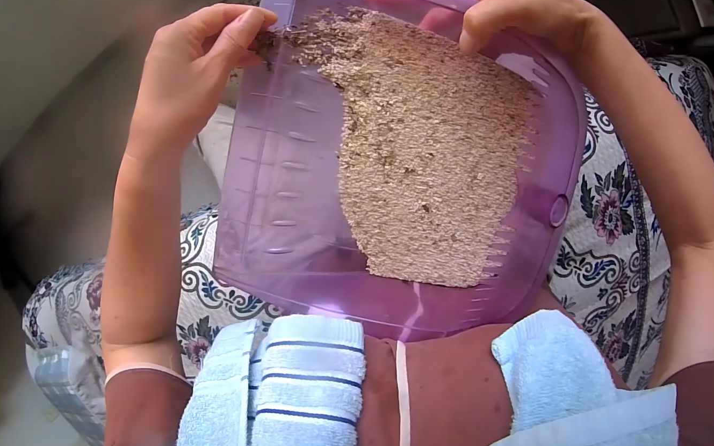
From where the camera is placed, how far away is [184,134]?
177 mm

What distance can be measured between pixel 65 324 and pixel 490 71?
3.128ft

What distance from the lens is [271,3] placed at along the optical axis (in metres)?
0.210

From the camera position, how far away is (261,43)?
0.207m

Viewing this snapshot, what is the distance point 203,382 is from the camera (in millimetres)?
194

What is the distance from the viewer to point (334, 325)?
0.195m

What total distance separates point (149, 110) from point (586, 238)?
60.3cm

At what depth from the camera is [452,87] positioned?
0.227m

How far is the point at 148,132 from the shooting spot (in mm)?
162

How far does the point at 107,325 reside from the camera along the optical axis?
0.720 feet

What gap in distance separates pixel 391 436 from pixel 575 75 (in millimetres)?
266

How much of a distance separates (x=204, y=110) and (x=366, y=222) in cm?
15.4

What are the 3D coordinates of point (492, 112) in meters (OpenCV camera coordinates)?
(0.107, -0.082, 0.230)

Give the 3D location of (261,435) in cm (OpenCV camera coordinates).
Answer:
(-4.4, 11.1, 14.0)

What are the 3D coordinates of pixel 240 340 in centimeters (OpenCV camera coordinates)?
(-8.3, 8.8, 22.3)

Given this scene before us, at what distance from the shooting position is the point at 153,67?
15.2 centimetres

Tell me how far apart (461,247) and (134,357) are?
0.297 m

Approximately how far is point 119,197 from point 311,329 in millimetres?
155
